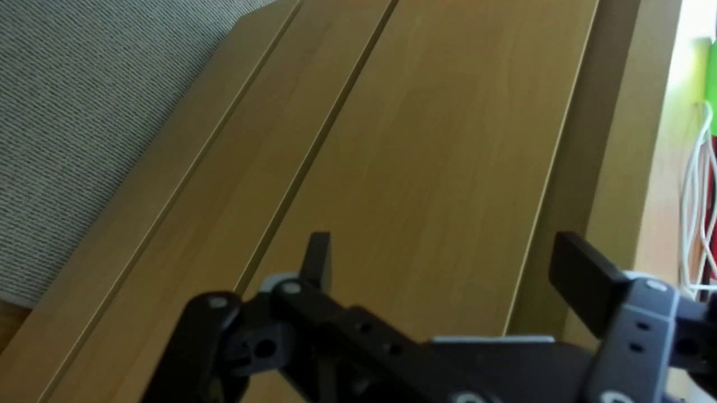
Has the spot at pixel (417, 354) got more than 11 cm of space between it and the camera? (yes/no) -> no
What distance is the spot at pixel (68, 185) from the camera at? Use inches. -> 25.9 in
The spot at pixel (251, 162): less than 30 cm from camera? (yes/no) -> no
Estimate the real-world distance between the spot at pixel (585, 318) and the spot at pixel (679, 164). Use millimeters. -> 213 mm
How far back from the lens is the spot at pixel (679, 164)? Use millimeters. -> 280 mm
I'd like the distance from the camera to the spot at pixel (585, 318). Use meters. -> 0.136 m
